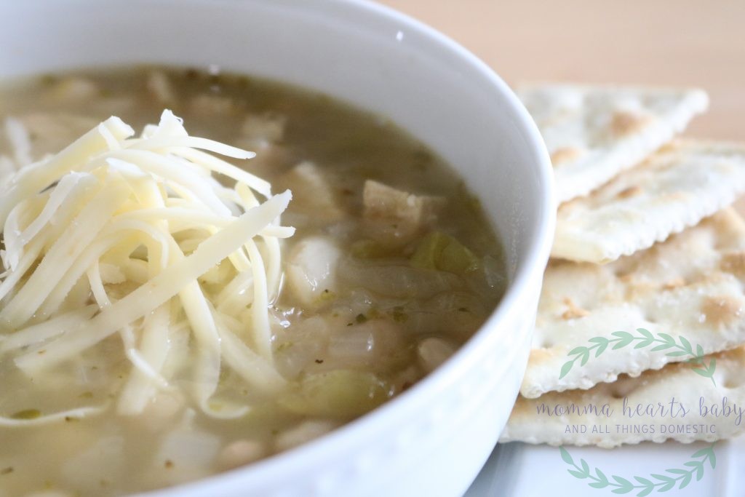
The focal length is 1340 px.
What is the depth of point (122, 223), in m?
0.24
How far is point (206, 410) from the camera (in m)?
0.24
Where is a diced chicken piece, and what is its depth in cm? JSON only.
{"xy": [397, 213], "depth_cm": 27.7}
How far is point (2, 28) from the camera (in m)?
0.32
